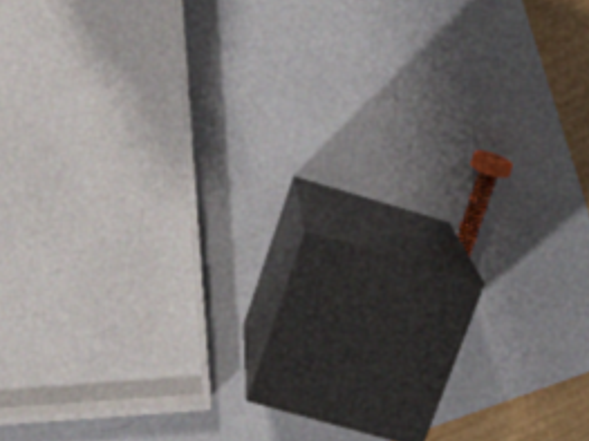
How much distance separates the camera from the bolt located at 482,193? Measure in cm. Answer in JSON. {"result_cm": 42.5}
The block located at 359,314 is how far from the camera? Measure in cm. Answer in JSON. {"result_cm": 38.0}
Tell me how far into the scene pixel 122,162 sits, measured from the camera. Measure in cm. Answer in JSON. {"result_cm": 42.0}
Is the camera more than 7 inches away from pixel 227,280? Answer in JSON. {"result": true}
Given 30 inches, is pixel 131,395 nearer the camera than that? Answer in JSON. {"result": true}
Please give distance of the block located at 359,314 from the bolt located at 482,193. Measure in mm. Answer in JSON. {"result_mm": 78}
